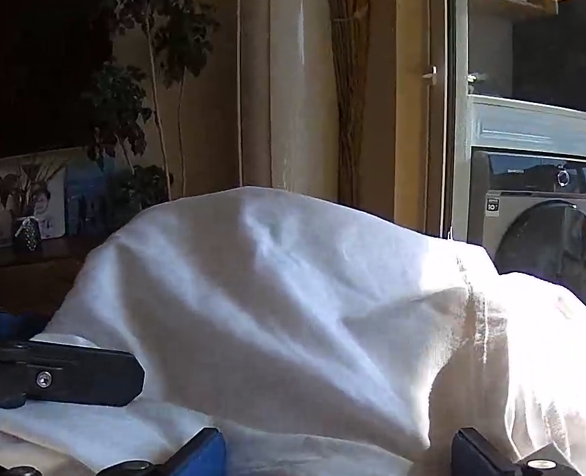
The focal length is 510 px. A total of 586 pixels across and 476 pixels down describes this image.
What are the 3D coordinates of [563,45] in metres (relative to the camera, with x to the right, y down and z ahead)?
(1.028, -0.797, 1.737)

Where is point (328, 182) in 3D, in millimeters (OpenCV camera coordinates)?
(117, -187, 1731)

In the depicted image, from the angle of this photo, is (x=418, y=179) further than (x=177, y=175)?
No

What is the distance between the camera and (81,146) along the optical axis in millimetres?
1865

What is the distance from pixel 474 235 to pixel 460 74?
0.495 meters

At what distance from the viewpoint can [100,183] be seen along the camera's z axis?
1.911 metres

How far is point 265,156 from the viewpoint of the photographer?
1.649 m

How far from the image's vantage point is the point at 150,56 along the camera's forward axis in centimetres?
171.0

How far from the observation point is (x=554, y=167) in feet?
5.088

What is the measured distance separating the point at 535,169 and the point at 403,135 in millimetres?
470

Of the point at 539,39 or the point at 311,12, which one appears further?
the point at 539,39

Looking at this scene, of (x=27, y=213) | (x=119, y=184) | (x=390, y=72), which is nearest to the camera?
(x=390, y=72)

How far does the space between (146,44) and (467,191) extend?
120.5 centimetres

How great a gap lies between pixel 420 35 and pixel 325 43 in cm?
35.5

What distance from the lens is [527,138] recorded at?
1.506 m

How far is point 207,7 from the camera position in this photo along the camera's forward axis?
1.613 meters

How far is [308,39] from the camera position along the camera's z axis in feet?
5.216

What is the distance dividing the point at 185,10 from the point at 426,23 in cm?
79.0

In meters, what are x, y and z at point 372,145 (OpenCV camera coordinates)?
(0.249, -0.299, 1.620)

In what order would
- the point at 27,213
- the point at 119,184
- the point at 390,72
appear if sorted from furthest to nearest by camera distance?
the point at 119,184 → the point at 27,213 → the point at 390,72

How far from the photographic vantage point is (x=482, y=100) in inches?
56.81

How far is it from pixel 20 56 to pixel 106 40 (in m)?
0.344

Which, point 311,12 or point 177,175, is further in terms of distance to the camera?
point 177,175
